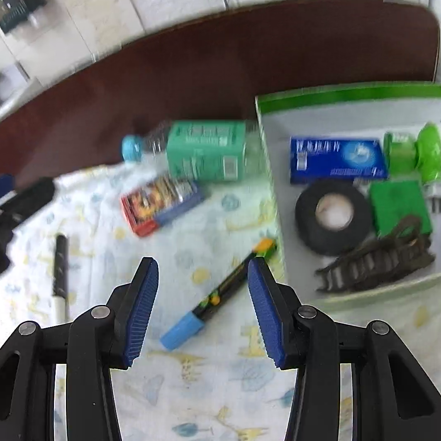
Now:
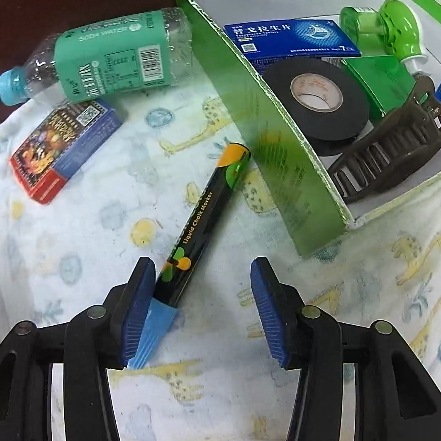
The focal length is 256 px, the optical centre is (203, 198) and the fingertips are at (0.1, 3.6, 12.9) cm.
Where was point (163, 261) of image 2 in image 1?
[205, 296]
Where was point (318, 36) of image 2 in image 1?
[359, 158]
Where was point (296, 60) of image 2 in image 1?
[328, 182]
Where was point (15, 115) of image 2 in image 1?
[129, 166]
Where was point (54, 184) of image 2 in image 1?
[151, 228]
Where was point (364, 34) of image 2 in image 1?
[396, 159]
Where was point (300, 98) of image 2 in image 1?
[320, 214]
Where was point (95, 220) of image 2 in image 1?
[172, 259]
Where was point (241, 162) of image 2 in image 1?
[268, 250]
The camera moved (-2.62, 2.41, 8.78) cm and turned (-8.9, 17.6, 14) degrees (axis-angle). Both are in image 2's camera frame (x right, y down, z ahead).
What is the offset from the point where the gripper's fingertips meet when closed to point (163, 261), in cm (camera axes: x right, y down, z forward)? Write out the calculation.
Same point in image 1: (205, 296)
Lens distortion: too large to triangulate
Depth ≈ 13.6 cm
Right of the camera ≈ -2.2 cm
Down from the camera ≈ 3.5 cm
From the fingertips = (right, down, depth) − fingertips = (-2.2, 3.5, 13.6) − (0.1, 3.6, 12.9) = (-2.3, -0.1, 0.7) cm
Would closing now pinch that exact spot? maybe
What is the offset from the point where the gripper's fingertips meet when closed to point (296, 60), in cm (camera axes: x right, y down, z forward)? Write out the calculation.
Same point in image 1: (328, 182)
Lens distortion: too large to triangulate
Depth ≈ 15.1 cm
Right of the camera ≈ 6.5 cm
Down from the camera ≈ -9.6 cm
From the fingertips = (right, down, depth) − fingertips = (6.5, -9.6, 15.1) − (0.1, 3.6, 12.9) = (6.4, -13.2, 2.2) cm
Would closing now pinch that exact spot? no
